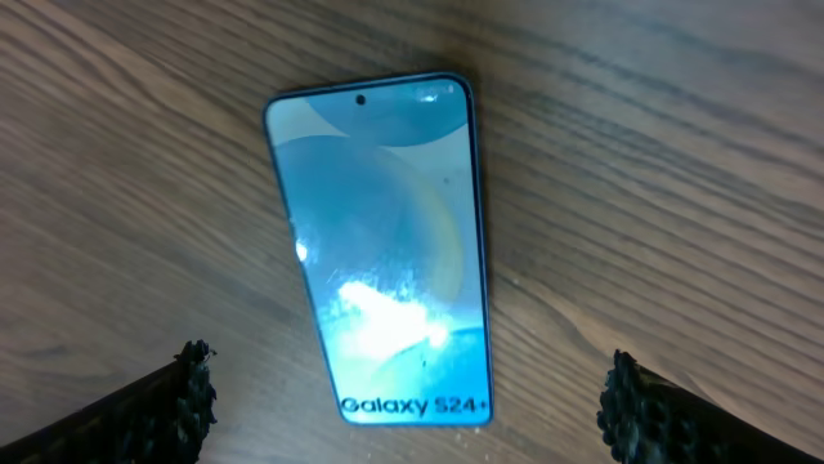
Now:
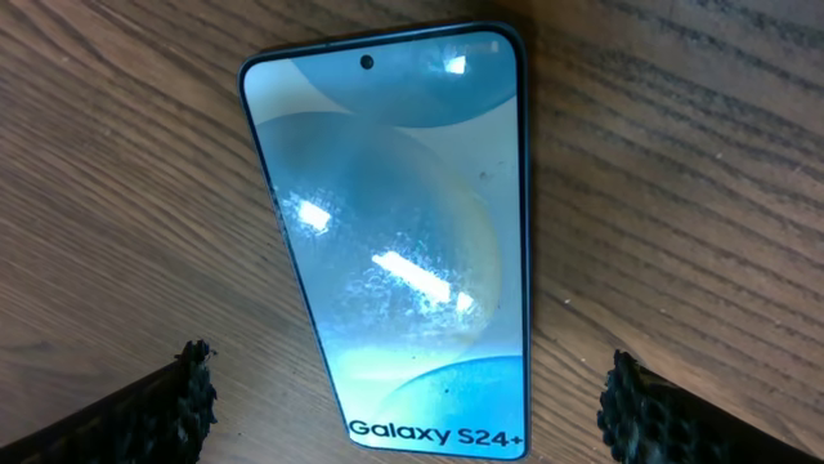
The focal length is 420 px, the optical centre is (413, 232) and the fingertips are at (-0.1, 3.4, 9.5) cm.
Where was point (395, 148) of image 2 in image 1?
[380, 163]
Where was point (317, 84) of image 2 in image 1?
[323, 115]
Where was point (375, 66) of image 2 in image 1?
[366, 102]
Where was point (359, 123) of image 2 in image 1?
[353, 143]
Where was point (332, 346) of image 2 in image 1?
[329, 330]
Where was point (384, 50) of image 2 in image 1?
[373, 91]
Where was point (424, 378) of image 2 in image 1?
[405, 353]
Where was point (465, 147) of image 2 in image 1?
[433, 160]
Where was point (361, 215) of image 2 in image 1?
[354, 218]
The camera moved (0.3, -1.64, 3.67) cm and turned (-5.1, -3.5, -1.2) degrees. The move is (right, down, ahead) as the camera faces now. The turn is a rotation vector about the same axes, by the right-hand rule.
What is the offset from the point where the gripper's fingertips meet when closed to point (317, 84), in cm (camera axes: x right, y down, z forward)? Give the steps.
In image 1: (323, 115)
Lens distortion: small
Without the rotation = (323, 115) rotated by (5.1, 3.5, 1.2) degrees = (350, 73)
Parallax in x = 350 − 317 = 33 px
Pixels from centre = 350 − 413 = -63 px
Depth = (focal length × move right − pixels from centre × move ahead) / parallax = (420 × 0.3 − (-63) × 3.67) / 33 = (126 − (-231.21)) / 33 = 357.21 / 33 = 10.8 cm
Right of the camera = (x − centre x) × depth / focal length = (317 − 413) × 10.8 / 420 = -2.5 cm
Down from the camera = (y − centre y) × depth / focal length = (84 − 232) × 10.8 / 420 = -3.8 cm
From the fingertips = (right, down, depth) − fingertips = (-2.5, -3.8, 10.8) − (-0.1, 3.4, 9.5) = (-2.4, -7.2, 1.3) cm
Is that point where the fingertips would close? no
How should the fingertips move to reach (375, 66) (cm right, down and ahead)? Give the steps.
In image 1: (366, 102)
Lens distortion: small
Without the rotation = (366, 102) rotated by (5.1, 3.5, 1.2) degrees = (394, 60)
Parallax in x = 394 − 375 = 19 px
Pixels from centre = 394 − 413 = -19 px
Depth = (focal length × move right − pixels from centre × move ahead) / parallax = (420 × 0.3 − (-19) × 3.67) / 19 = (126 − (-69.73)) / 19 = 195.73 / 19 = 10.3 cm
Right of the camera = (x − centre x) × depth / focal length = (375 − 413) × 10.3 / 420 = -0.9 cm
Down from the camera = (y − centre y) × depth / focal length = (66 − 232) × 10.3 / 420 = -4.1 cm
From the fingertips = (right, down, depth) − fingertips = (-0.9, -4.1, 10.3) − (-0.1, 3.4, 9.5) = (-0.8, -7.5, 0.8) cm
Is that point where the fingertips would close? no
